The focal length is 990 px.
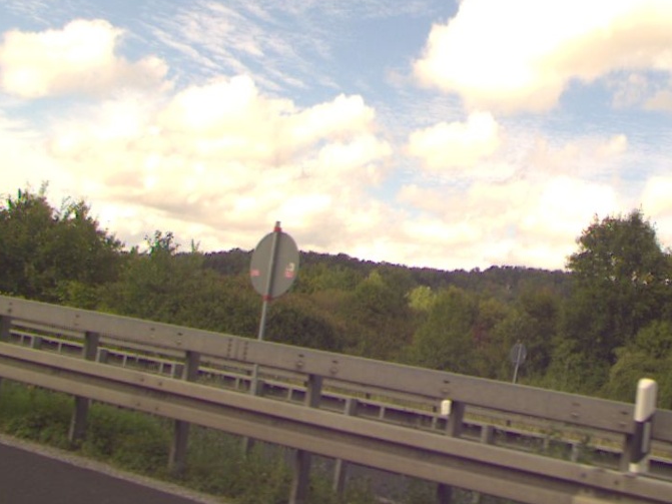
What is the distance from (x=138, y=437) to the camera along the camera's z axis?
29.7 ft

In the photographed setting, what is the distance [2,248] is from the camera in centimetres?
4238

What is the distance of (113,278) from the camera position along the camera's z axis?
42.6 meters

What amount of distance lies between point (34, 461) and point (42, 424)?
1939 mm

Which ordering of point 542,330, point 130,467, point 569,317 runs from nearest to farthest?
point 130,467 < point 569,317 < point 542,330

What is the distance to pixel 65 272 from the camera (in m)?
43.6

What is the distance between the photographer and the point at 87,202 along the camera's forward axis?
155 feet

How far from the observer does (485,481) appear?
20.8 ft

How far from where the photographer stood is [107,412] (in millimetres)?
10392

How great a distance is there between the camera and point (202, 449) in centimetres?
962

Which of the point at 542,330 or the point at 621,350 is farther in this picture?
the point at 542,330

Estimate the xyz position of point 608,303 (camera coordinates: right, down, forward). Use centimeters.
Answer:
(1420, 255, 5003)

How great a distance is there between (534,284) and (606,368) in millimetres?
8045

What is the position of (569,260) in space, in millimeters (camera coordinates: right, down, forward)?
(13493, 458, 55803)

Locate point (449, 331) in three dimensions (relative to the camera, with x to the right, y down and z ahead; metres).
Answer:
(6.98, 4.61, 59.38)

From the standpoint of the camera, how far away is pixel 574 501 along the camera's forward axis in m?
5.90

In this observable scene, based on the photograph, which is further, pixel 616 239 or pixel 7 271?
pixel 616 239

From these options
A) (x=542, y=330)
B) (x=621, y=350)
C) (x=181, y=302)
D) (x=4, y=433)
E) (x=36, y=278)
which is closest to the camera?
(x=4, y=433)

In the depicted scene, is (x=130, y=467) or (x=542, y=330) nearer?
(x=130, y=467)

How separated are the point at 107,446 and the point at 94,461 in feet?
1.85

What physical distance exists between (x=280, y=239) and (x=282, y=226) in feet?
0.52

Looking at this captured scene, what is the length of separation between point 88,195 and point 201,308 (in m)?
16.4

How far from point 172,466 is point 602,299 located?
44304mm
